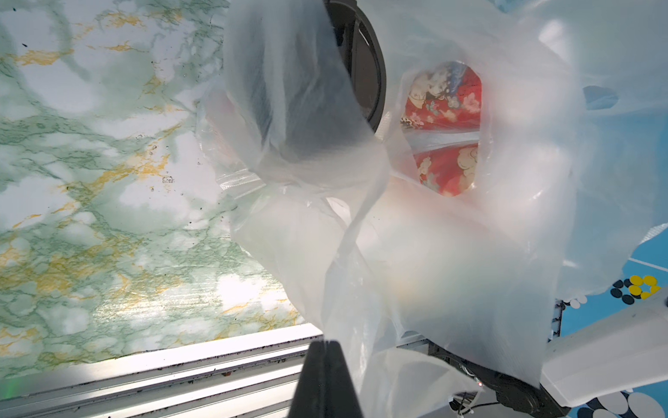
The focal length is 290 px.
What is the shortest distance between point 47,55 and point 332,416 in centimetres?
31.5

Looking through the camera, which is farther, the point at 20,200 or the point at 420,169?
the point at 420,169

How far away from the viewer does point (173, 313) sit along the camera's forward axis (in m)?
0.285

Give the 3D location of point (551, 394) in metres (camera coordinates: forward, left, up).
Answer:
(0.359, -0.249, -0.200)

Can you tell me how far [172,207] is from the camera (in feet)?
0.891

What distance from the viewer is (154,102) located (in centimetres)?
25.3

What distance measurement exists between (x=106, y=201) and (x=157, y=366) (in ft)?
0.526

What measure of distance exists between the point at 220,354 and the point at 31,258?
19.0 cm

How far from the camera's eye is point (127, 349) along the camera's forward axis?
0.268 meters

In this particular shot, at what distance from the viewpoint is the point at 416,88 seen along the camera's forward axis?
1.091 ft

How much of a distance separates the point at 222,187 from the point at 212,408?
227 mm

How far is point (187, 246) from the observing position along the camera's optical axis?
283 millimetres

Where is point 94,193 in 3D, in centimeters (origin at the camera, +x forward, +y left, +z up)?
(23.9, 21.0, 1.3)

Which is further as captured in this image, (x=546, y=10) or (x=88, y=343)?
(x=88, y=343)

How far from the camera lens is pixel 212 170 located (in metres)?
0.286

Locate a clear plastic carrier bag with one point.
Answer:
[472, 242]

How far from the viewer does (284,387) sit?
14.18 inches

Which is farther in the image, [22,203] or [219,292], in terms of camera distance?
[219,292]
